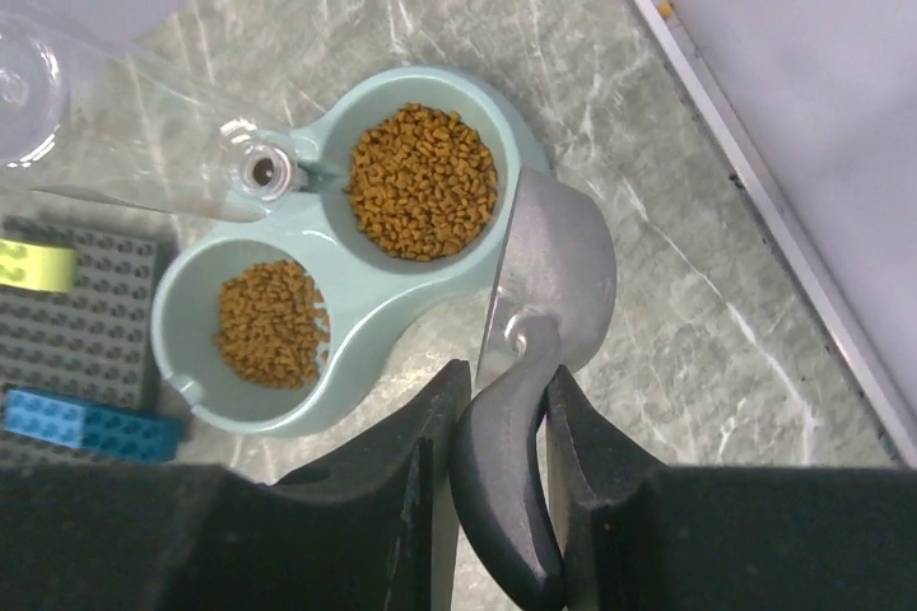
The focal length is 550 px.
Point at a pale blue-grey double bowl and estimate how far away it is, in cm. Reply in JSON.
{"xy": [381, 289], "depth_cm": 34.6}
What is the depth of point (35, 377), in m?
0.415
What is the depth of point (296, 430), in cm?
37.7
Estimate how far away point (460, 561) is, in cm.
40.4
